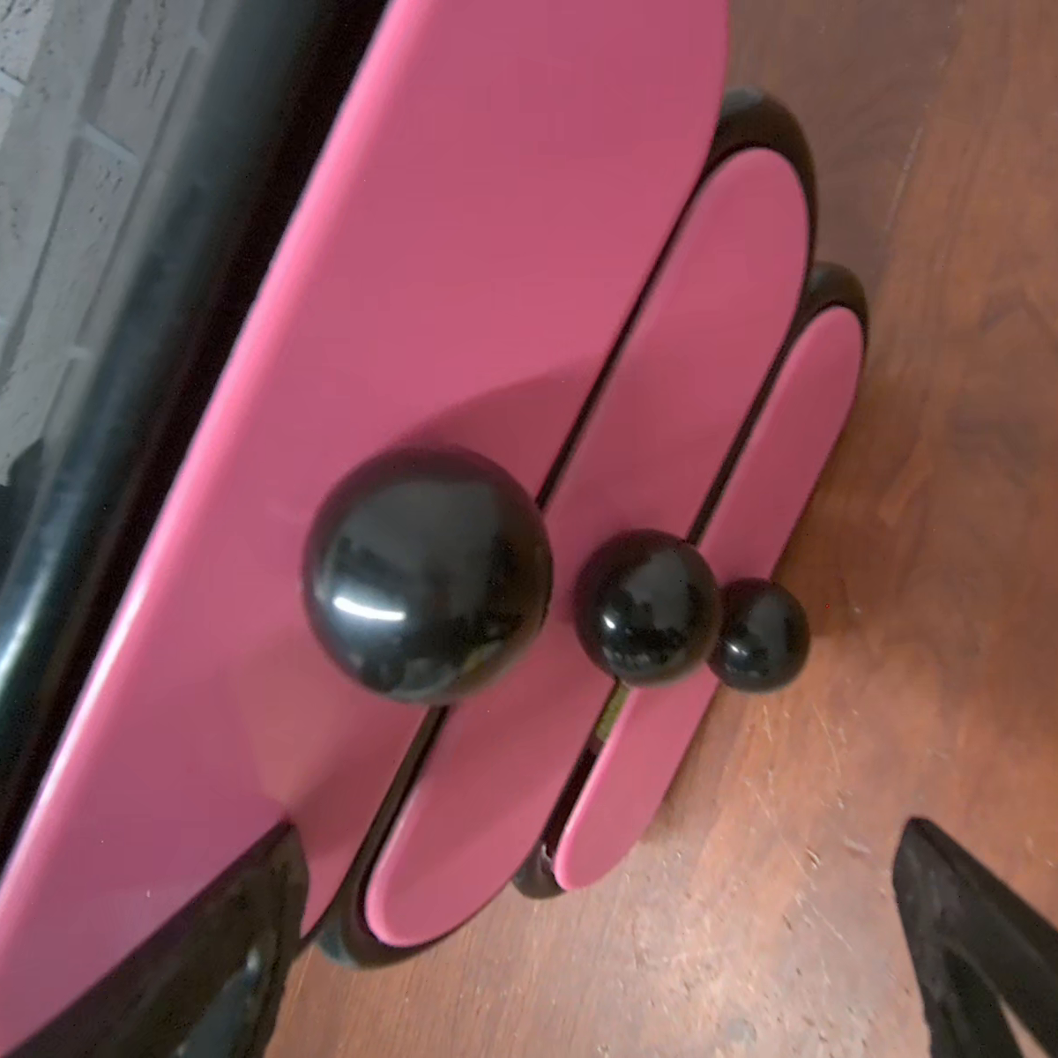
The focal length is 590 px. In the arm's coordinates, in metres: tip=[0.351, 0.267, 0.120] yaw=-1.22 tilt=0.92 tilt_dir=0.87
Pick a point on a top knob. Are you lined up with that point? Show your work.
Top knob: pixel (427, 576)
Spot straight below the gripper: (798, 791)
Offset right in the picture: about 0.004 m
Offset up in the picture: about 0.034 m
Picture right, in the arm's axes = (cos(yaw), sin(yaw)) = (cos(-1.22), sin(-1.22)) = (0.344, -0.939)
Picture up, in the arm's axes = (-sin(yaw), cos(yaw)) = (0.939, 0.344)
Move = offset right * picture right + offset up * picture up = 0.004 * (0.344, -0.939) + 0.034 * (0.939, 0.344) = (0.033, 0.008) m
Target = tip + move = (0.351, 0.267) + (0.033, 0.008) = (0.384, 0.275) m
Length of the move = sqrt(0.033^2 + 0.008^2) = 0.034 m
Lined up (within 0.02 m)? 0.034 >= 0.02, so no
